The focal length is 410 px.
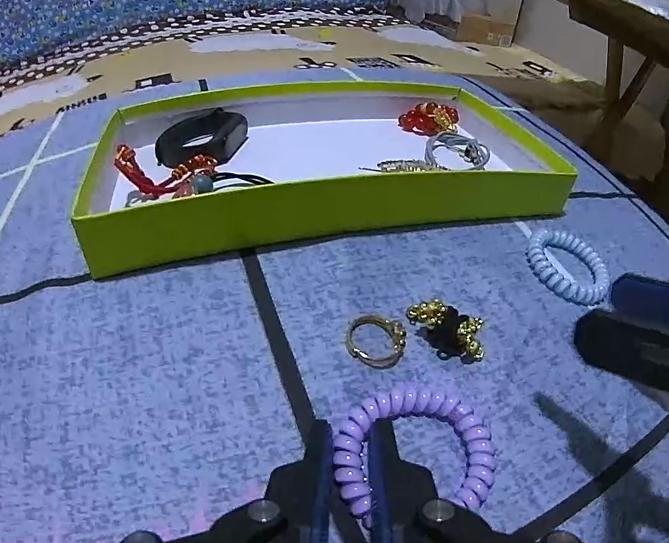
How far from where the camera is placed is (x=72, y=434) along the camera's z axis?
11.1cm

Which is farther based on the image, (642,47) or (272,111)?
(642,47)

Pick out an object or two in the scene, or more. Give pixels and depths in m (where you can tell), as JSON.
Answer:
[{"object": "green box", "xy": [329, 207], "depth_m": 0.183}, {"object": "black-and-gold charm", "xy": [447, 329], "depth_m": 0.148}, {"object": "purple spiral hair tie", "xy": [447, 411]}, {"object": "gold ring", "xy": [375, 339]}, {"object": "light blue spiral hair tie", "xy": [569, 266]}]

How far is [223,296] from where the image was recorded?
0.16 m

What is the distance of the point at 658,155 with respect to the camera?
86.5cm

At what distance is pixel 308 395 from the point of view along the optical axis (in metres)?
0.13

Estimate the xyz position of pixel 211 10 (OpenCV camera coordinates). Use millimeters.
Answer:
(-418, -902, 1129)

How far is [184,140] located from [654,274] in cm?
32.7

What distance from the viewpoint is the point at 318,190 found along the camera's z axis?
17.5 cm

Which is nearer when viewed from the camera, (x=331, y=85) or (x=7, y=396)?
(x=7, y=396)

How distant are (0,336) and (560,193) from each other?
0.32 m

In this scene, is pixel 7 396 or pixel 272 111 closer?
pixel 7 396

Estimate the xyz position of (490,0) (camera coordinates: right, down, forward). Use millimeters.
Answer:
(497, -930, 1065)

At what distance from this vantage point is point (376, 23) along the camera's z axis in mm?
1199

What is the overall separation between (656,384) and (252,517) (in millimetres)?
110

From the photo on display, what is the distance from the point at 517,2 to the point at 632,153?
0.72 metres

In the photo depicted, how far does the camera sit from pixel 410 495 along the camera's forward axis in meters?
0.08

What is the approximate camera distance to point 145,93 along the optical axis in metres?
0.36
